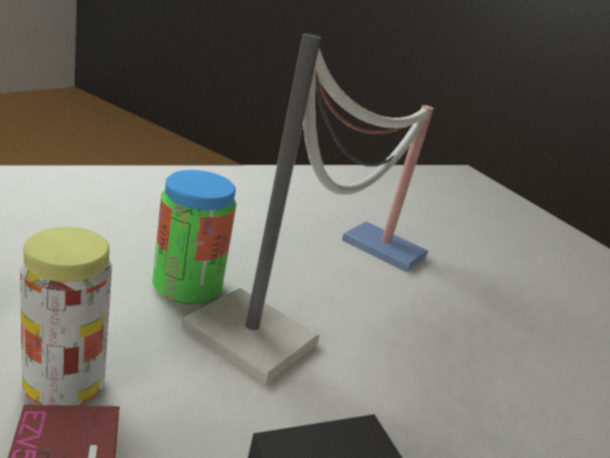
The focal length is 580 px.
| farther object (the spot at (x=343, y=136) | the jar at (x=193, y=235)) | The spot at (x=343, y=136). |
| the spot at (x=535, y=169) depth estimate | 245.8 centimetres. |
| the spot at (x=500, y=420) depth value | 60.3 centimetres. |
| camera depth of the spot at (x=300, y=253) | 82.7 centimetres. |
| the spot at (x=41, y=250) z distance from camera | 43.9 centimetres. |
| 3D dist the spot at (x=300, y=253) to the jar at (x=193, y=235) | 24.0 centimetres. |
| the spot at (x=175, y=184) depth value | 61.7 centimetres. |
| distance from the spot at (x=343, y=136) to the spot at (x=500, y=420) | 241.3 centimetres. |
